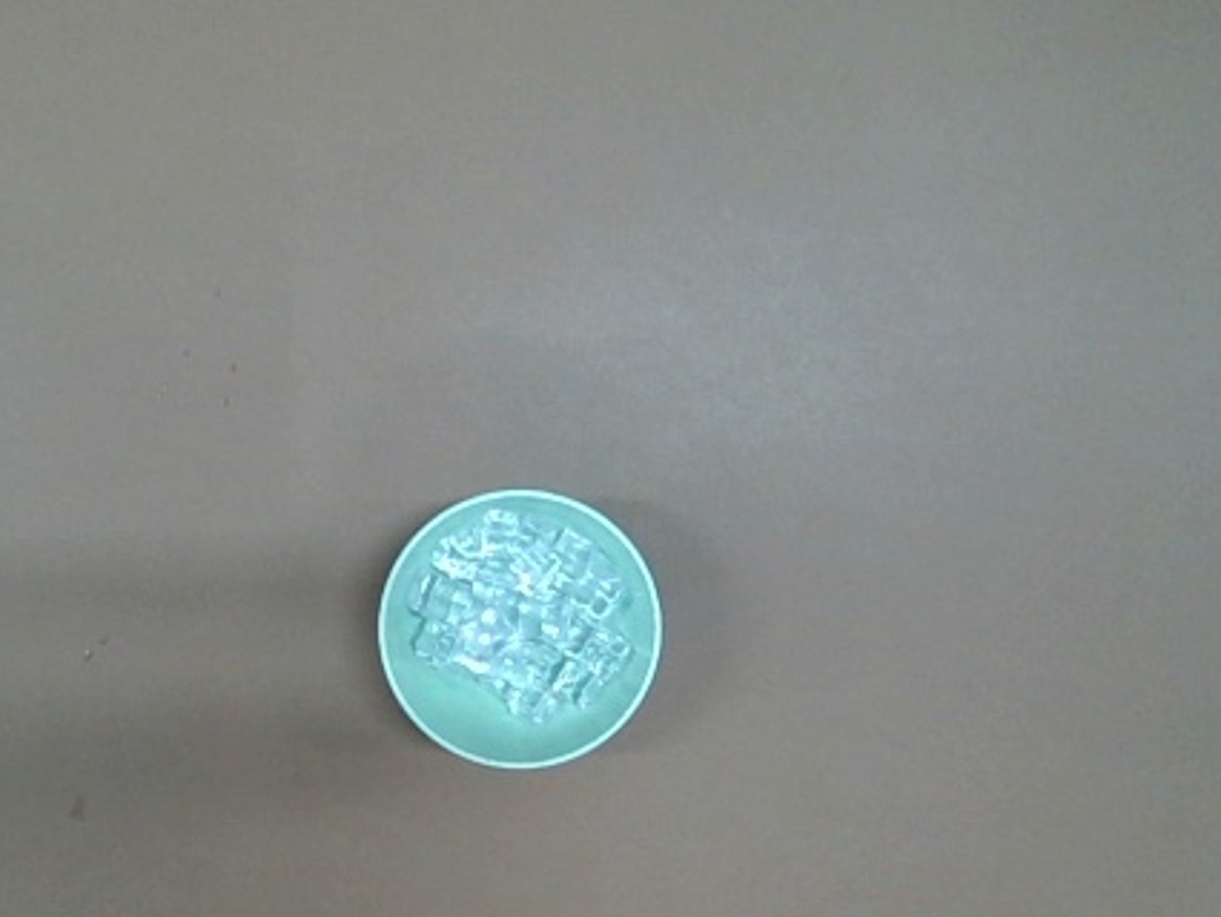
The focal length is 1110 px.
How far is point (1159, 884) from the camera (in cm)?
59.5
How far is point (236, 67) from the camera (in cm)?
54.6
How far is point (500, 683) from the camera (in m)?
0.562
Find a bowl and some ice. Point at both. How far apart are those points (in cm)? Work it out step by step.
Bowl: pixel (402, 677), depth: about 54.5 cm
Ice: pixel (523, 626), depth: about 55.8 cm
Offset in the image plane: about 6.4 cm
Depth offset = 55.8 - 54.5 = 1.3 cm
Distance = sqrt(offset in the image plane^2 + depth offset^2) = sqrt(6.4^2 + 1.3^2) = 6.5 cm
